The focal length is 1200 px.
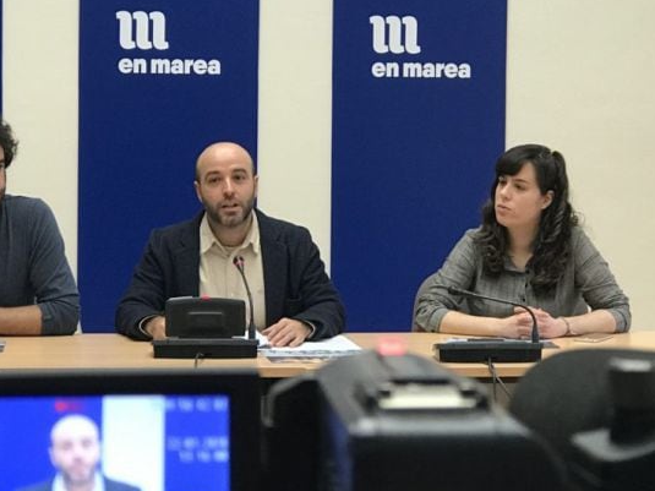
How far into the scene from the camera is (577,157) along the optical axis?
211 inches

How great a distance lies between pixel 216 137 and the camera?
16.6 ft

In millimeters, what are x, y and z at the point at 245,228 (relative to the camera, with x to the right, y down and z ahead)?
(-283, -59, 4149)

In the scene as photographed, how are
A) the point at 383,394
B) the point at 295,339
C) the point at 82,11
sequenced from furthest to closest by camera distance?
the point at 82,11
the point at 295,339
the point at 383,394

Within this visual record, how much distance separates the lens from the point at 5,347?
3539 mm

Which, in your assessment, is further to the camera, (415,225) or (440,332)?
(415,225)

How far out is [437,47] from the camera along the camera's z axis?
520 cm

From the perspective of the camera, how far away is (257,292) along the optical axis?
4.12m

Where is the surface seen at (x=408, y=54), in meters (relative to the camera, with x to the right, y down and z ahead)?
(0.35, -0.82, 5.17)

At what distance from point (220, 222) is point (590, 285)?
4.24 feet

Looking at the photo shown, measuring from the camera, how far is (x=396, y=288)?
206 inches

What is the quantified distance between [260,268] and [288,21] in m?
1.43

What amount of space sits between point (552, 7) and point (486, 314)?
174 cm

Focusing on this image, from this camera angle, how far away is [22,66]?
4.98 m

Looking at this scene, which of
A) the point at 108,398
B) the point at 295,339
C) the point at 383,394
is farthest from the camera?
the point at 295,339

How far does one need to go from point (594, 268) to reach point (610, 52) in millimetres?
1531

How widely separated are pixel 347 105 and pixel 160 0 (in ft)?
2.95

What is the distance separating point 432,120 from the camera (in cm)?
522

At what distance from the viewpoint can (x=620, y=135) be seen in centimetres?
538

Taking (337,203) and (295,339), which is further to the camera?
(337,203)

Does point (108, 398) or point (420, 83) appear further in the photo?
point (420, 83)

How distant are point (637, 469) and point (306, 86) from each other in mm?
4543

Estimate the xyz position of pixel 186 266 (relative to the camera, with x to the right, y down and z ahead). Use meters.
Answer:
(-0.48, 0.07, 4.08)
